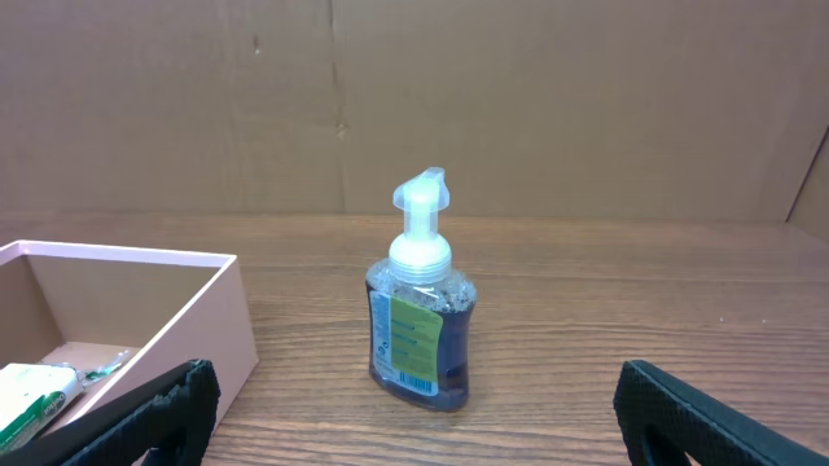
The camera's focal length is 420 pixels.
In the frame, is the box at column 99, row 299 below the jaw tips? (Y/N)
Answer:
N
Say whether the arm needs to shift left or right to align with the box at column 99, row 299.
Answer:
left
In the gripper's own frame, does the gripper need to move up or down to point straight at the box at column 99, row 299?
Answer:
down
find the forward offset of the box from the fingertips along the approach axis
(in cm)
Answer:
21.7
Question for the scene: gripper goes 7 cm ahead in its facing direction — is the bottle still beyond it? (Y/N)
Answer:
Y
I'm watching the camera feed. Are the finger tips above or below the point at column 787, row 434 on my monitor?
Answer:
above
